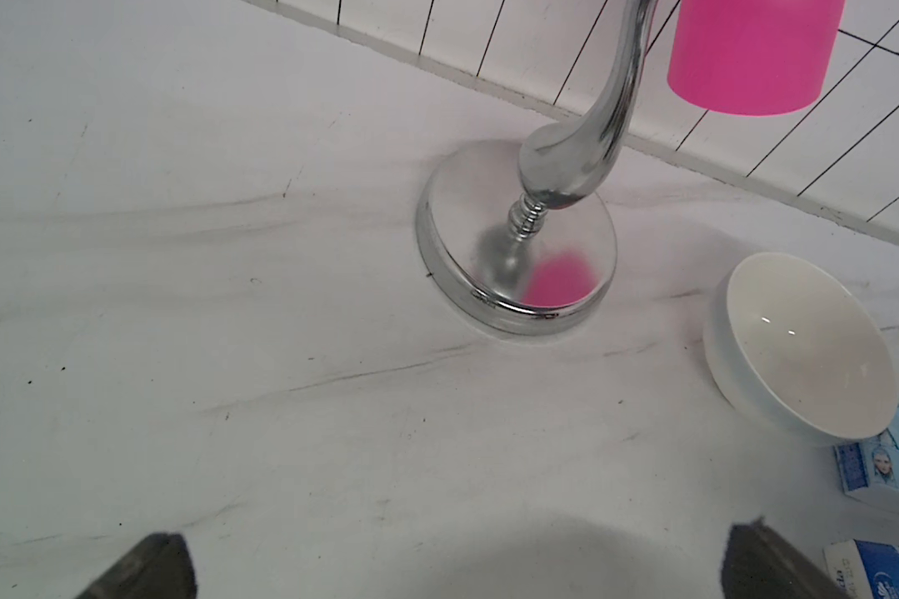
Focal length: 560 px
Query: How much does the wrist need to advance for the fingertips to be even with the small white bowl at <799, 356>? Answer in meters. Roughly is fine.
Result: 0.25 meters
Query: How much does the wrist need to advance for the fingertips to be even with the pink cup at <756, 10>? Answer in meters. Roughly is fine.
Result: 0.22 meters
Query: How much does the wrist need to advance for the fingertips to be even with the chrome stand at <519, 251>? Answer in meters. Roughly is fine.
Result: 0.27 meters
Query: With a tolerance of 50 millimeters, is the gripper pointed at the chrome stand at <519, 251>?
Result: No
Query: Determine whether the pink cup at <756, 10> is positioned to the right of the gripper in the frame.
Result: Yes
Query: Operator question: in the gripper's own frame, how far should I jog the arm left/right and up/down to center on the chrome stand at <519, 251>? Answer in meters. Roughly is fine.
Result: 0.06 meters right, 0.09 meters down
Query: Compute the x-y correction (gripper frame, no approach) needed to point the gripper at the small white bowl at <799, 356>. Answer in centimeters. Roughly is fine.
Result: 25 centimeters right, 16 centimeters down
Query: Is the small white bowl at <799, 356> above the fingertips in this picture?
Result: Yes
